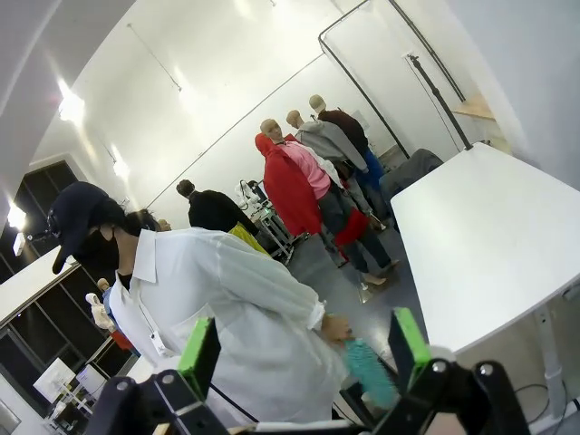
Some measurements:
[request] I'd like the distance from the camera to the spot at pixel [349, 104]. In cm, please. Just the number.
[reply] 413.6
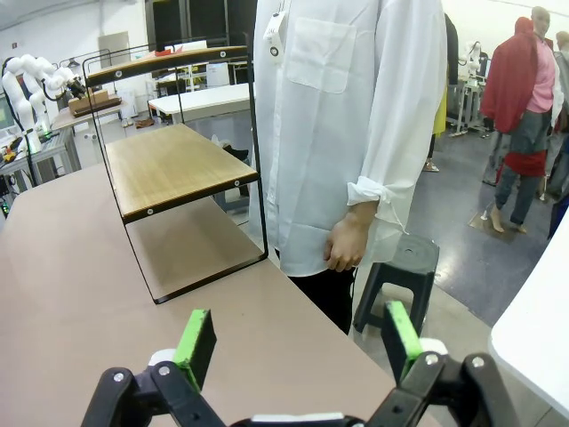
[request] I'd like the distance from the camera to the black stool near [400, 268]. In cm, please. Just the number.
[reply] 117.9
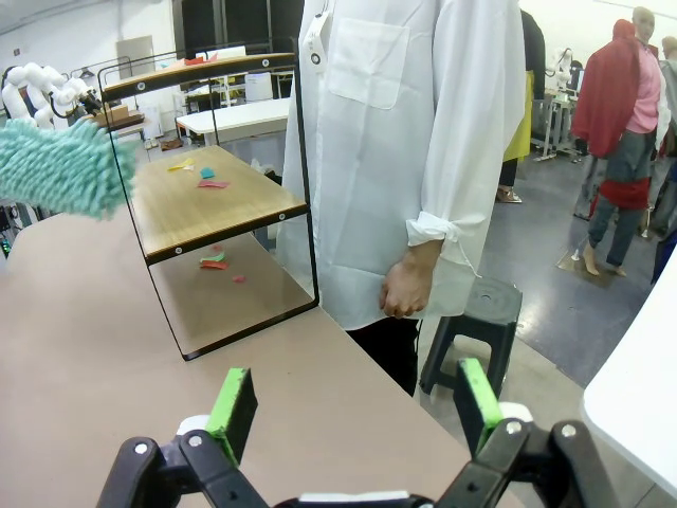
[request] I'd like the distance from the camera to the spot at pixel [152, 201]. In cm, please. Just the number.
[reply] 50.9
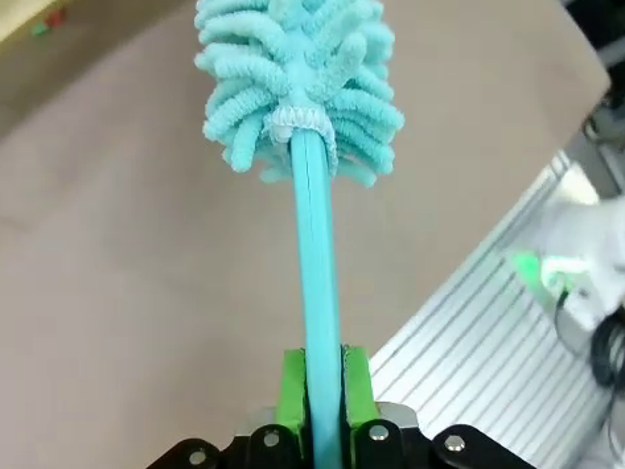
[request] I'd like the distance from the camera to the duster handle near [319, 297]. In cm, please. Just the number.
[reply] 12.3
